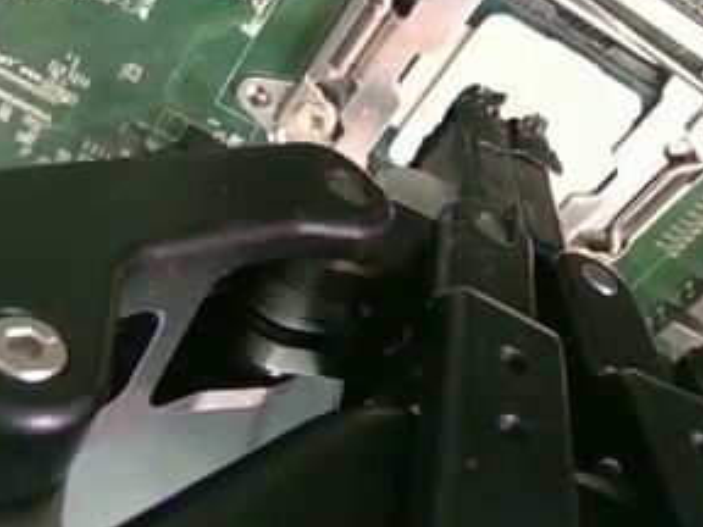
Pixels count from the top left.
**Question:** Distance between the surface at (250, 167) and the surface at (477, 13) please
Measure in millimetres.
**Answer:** 95

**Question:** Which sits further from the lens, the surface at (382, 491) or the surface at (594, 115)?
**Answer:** surface at (594, 115)

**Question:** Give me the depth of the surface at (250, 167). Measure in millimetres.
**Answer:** 105

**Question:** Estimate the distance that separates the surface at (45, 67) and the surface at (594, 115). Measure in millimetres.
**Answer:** 119

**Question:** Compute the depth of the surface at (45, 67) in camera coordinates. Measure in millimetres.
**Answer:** 214

